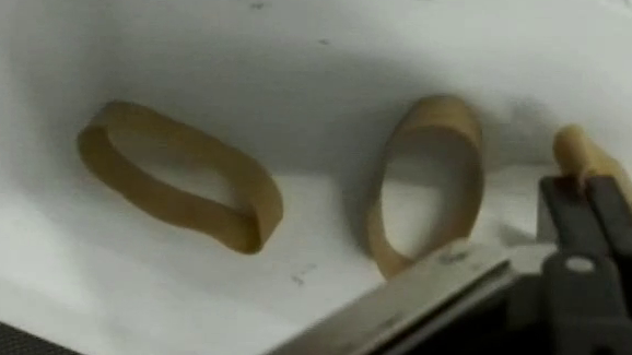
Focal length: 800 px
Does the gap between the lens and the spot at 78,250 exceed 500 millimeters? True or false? false
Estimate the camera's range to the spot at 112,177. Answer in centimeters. Approximately 21.7 centimeters.
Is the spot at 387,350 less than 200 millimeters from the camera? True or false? true
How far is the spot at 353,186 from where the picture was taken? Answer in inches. Looks like 8.3 inches.
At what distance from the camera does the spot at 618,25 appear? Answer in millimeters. 167 millimeters from the camera.
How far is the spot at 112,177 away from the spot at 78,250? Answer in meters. It comes to 0.039 meters.
